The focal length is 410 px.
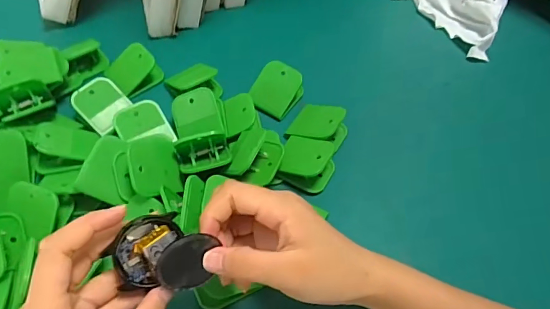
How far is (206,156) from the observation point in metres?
0.384

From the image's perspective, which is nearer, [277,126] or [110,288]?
[110,288]

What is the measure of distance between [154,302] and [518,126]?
0.589m

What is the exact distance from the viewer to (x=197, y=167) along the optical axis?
37.3 centimetres

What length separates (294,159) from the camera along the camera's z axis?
0.390m

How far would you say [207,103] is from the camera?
40.6 cm

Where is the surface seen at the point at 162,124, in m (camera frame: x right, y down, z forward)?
(-0.110, -0.029, 0.406)

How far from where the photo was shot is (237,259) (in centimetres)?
24.7

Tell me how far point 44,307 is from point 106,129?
0.754ft

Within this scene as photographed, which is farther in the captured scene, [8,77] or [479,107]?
[479,107]

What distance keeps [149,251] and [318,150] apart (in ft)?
0.612

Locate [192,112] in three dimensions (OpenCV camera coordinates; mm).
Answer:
(-81, -42, 409)

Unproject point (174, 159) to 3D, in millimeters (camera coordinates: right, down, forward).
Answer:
(-92, 5, 380)

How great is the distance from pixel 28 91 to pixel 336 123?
0.983 feet

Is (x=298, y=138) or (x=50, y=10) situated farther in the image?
(x=50, y=10)

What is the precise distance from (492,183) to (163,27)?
55.4 centimetres

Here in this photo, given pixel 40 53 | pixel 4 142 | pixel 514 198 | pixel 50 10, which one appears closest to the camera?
pixel 4 142

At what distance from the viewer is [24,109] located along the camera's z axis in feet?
1.307

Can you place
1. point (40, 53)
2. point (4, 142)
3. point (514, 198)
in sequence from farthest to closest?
point (514, 198) → point (40, 53) → point (4, 142)

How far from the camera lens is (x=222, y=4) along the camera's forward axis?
0.542 m

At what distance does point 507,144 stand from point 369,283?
19.22 inches

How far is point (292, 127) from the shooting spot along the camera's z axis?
428mm

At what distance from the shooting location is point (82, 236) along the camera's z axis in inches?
9.18
